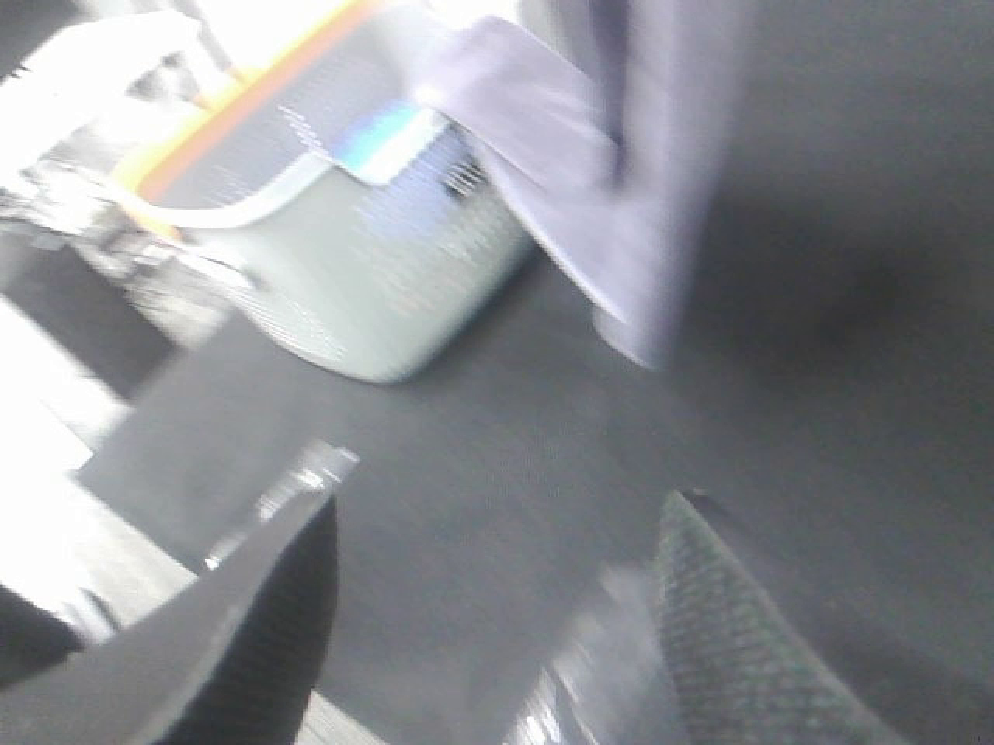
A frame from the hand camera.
Operator: does the gripper need to shift right to line up with the grey basket located at (390, 264)
Answer yes or no.
Robot: No.
Operator: What's the approach-axis offset to the grey basket located at (390, 264) from the fingertips?
Robot: 42.5 cm from the fingertips.
